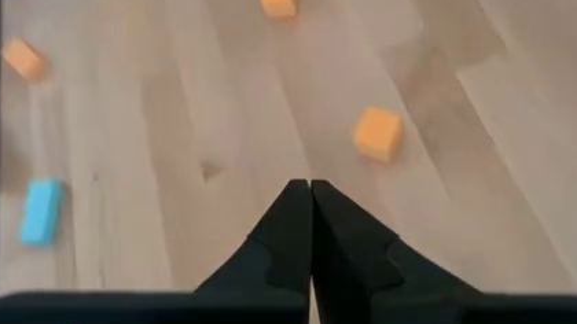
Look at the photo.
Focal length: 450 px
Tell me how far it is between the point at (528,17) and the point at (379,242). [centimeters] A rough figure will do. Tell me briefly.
Just about 38 cm.
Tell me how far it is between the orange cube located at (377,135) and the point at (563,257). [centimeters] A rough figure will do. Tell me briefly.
Just about 15 cm.
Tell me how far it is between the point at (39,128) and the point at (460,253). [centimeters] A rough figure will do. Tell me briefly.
Just about 44 cm.
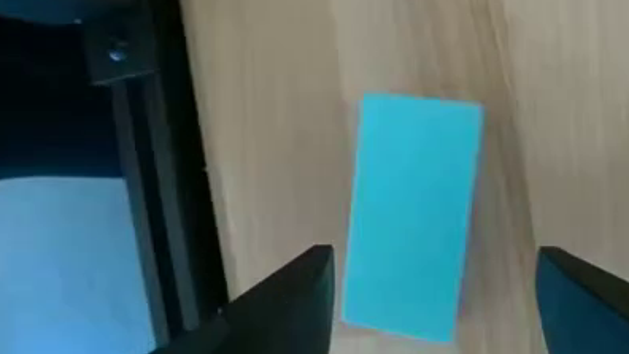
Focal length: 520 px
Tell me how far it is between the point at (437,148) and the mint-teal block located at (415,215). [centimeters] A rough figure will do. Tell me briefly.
Just about 2 cm.
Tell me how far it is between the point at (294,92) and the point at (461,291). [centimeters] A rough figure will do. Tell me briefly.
Just about 7 cm.
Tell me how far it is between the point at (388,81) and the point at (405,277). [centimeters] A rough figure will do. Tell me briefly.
Just about 5 cm.
